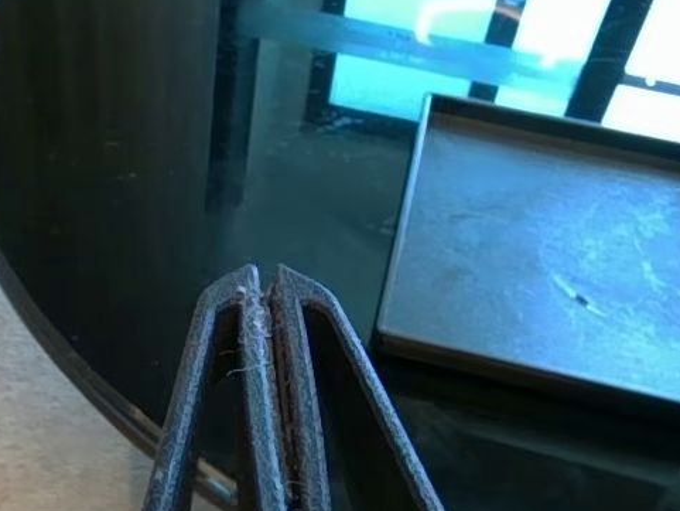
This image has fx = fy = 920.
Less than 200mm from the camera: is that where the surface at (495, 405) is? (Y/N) N
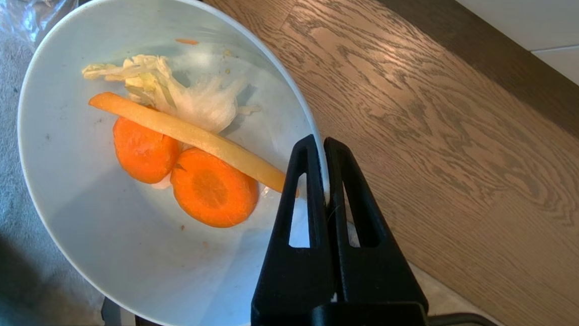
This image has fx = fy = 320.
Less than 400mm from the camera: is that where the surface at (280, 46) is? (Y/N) N
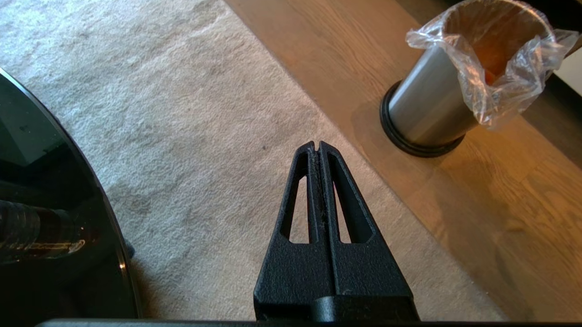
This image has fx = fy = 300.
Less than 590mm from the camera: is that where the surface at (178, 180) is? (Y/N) N
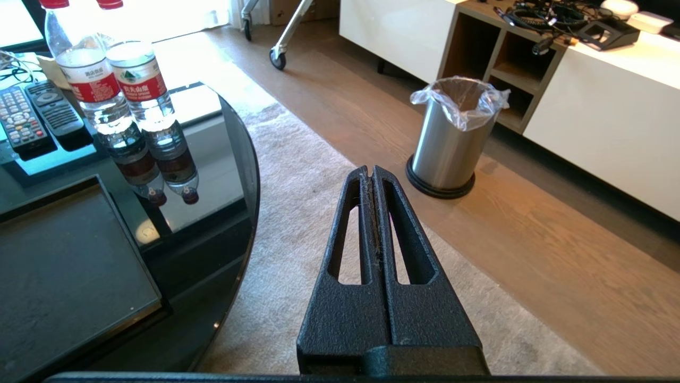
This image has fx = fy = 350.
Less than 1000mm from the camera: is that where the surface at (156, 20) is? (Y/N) N
